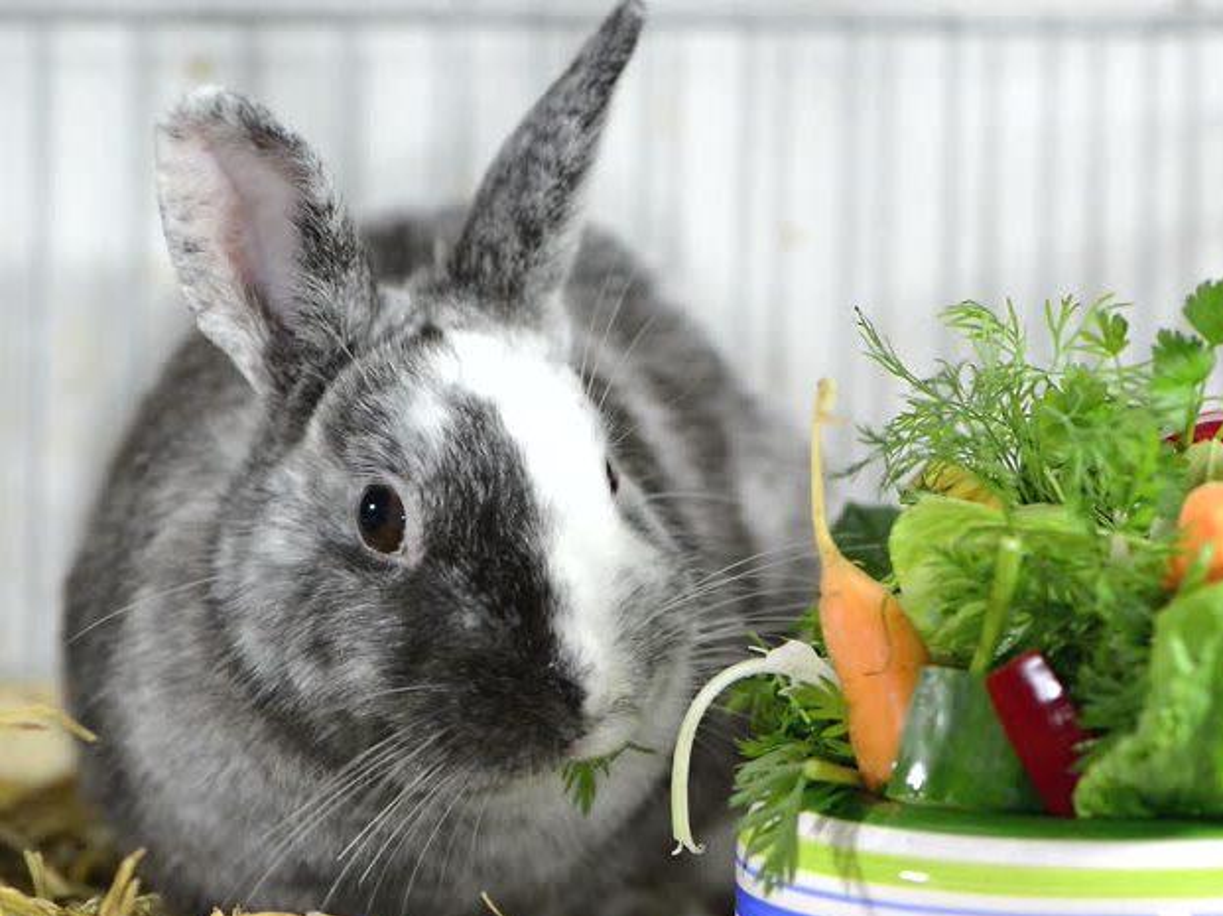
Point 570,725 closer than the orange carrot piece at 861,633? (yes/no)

No

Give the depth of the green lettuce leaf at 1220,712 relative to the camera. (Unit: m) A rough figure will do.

0.53

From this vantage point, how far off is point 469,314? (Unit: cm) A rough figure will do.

79

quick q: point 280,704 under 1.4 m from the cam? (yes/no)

Yes

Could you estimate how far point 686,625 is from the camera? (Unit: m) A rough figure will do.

0.73

